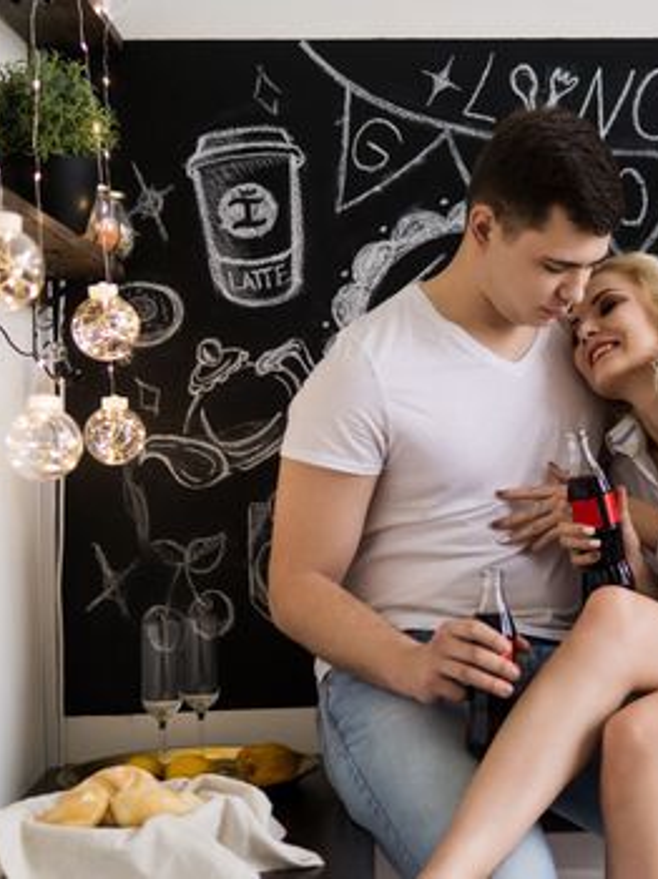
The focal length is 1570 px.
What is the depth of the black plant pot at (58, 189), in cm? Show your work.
Endpoints: (4, 182), (98, 182)
Physical span ≈ 11.4 cm
Span in pixels = 98 − 4 = 94 px
Distance = focal length × physical span ÷ span in pixels = 1570 × 11.4 ÷ 94 = 190.4 cm
